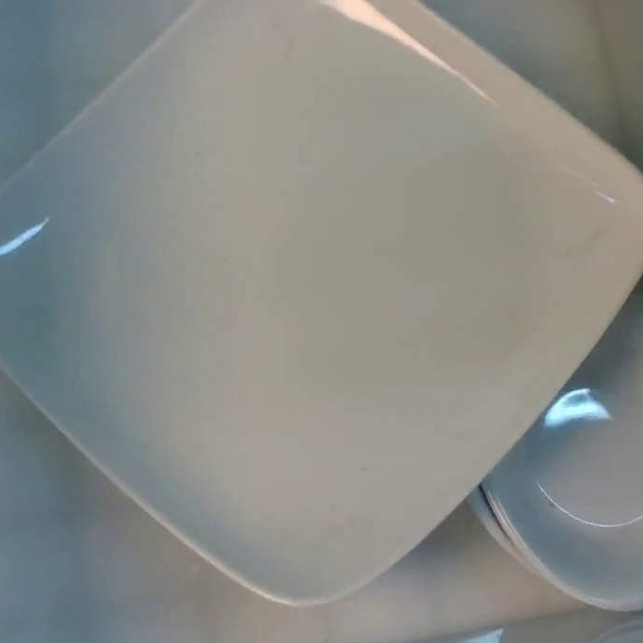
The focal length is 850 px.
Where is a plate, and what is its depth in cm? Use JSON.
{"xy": [287, 281], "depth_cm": 39.8}
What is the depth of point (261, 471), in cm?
37.0
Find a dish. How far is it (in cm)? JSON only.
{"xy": [625, 471], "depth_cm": 40.0}
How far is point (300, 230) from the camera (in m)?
0.406
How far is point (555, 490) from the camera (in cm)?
39.0
